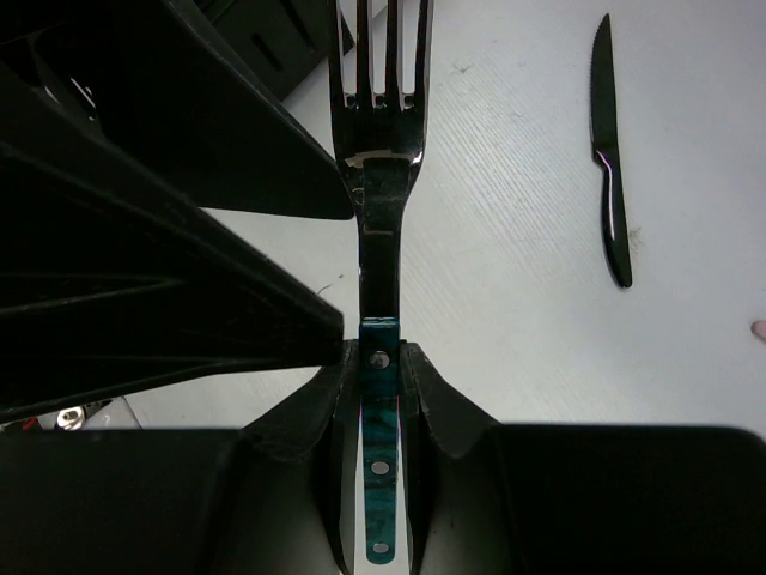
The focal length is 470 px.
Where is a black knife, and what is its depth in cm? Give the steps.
Position in the image: (602, 66)
Edges: (596, 33), (618, 283)
Size in pixels = √((618 − 596)² + (283 − 33)²) = 251 px
Real size ≈ 19.8 cm
Distance = focal length × real size ÷ size in pixels = 470 × 19.8 ÷ 251 = 37.1 cm
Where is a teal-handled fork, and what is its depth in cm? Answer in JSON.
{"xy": [378, 128], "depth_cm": 12.2}
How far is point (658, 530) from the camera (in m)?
0.029
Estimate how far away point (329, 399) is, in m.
0.094
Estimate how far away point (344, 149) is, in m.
0.123
